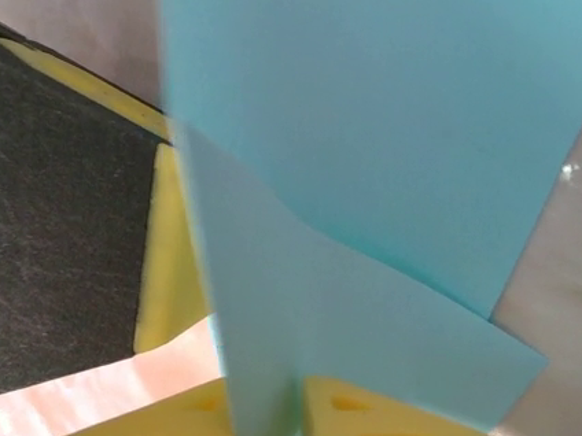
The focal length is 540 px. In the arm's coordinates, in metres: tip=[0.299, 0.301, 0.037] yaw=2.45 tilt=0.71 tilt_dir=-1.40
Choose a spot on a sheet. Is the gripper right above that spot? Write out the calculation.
Sheet: at (411, 69)
Spot straight below the gripper: (277, 401)
Gap right in the picture ≈ 0.014 m
Gap up in the picture ≈ 0.061 m
Picture right, in the arm's axes = (cos(yaw), sin(yaw)) = (cos(2.45), sin(2.45)) = (-0.770, 0.638)
Picture up, in the arm's axes = (-sin(yaw), cos(yaw)) = (-0.638, -0.770)
Move = gap right × picture right + gap up × picture up = 0.014 × (-0.770, 0.638) + 0.061 × (-0.638, -0.770) = (-0.050, -0.038) m
Goal = tip + move = (0.299, 0.301) + (-0.050, -0.038) = (0.249, 0.263) m
Distance to move = √((-0.050)² + (-0.038)²) = 0.063 m
Lined up (within 0.02 m)? 0.063 ≥ 0.02, so no
